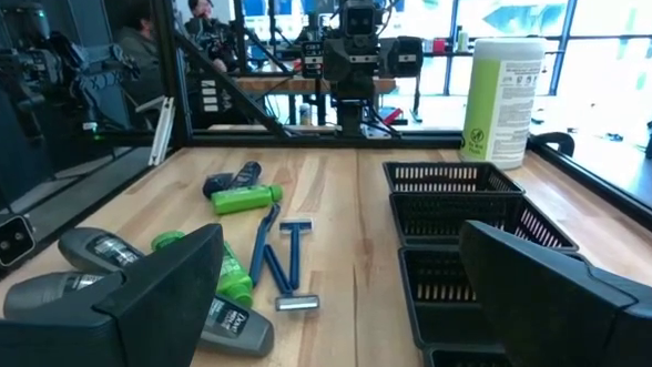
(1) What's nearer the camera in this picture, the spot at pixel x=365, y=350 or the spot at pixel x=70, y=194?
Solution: spot at pixel x=365, y=350
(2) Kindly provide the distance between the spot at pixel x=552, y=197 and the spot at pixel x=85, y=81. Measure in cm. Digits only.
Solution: 90.2
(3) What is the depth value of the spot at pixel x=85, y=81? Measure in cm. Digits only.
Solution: 75.1
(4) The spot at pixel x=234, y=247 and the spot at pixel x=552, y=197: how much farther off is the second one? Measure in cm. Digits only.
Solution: 11.9
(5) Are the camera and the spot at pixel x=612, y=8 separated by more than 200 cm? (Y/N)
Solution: Y
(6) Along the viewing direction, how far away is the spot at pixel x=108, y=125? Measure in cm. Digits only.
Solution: 83.2
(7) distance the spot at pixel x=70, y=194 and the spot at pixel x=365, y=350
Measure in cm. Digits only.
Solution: 274.9
